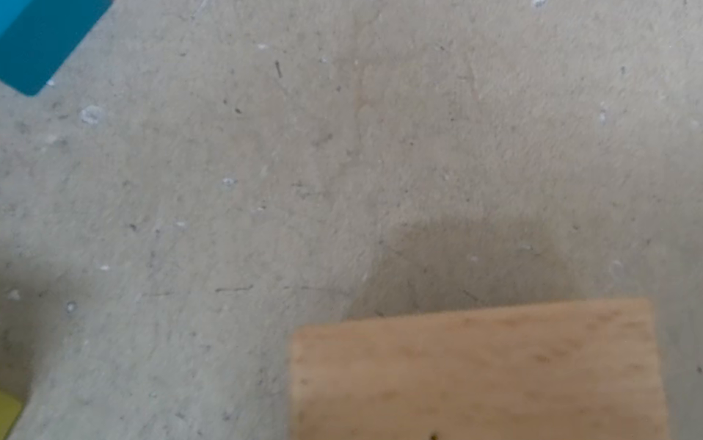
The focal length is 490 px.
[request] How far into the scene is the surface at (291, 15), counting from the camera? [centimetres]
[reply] around 12.9 cm
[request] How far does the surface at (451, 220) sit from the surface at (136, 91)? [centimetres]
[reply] around 7.9 cm
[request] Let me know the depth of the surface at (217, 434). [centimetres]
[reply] around 11.0 cm
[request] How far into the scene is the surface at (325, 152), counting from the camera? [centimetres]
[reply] around 12.0 cm
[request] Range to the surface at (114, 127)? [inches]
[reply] around 5.1 in
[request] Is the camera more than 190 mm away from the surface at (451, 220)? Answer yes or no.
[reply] no
